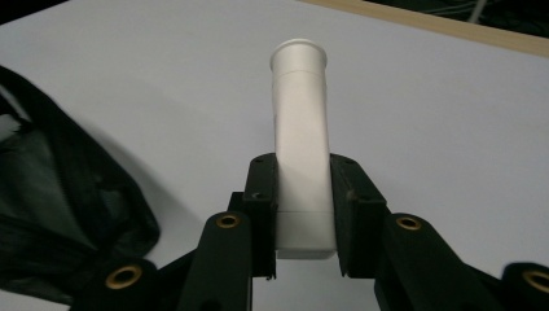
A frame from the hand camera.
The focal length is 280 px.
1. Which side of the frame, left or right, holds the black zip pouch? Format: JSON
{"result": "left"}
2. If the hand sits mid-frame, which side of it, right or left, has more room to spare because of the black zip pouch? Format: JSON
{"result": "right"}
